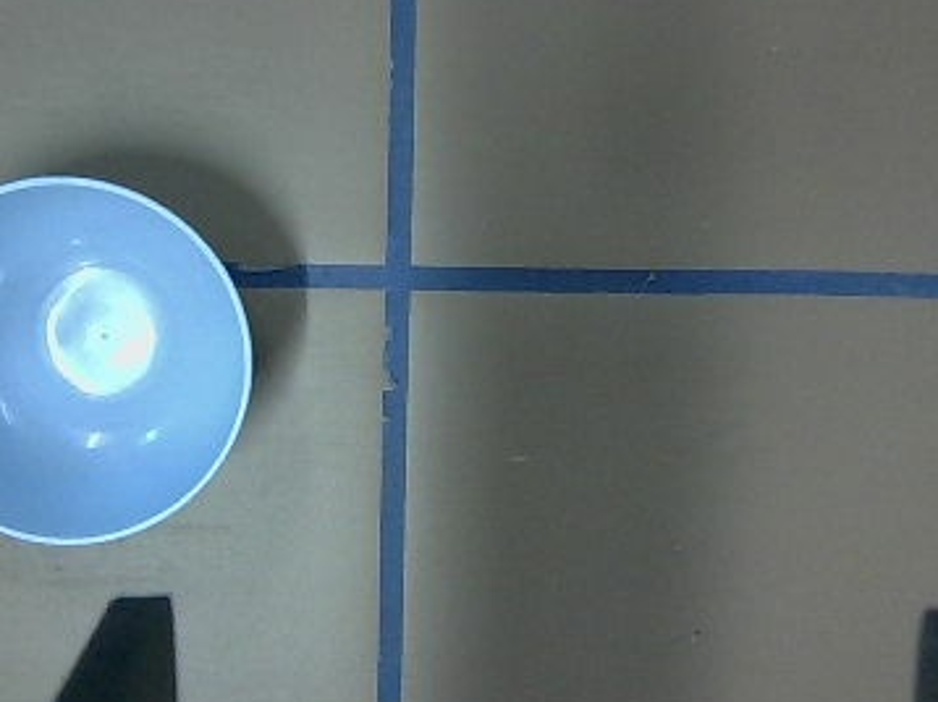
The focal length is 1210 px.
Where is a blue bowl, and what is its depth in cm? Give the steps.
Location: (64, 360)
Opposite edges: (64, 179), (64, 543)
Size in pixels = 543 - 179 = 364 px
Actual size ≈ 13.5 cm
Depth = focal length · actual size / size in pixels = 1210 · 13.5 / 364 = 44.9 cm
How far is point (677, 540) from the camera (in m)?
0.500
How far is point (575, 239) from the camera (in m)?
0.488
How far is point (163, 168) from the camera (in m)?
0.489
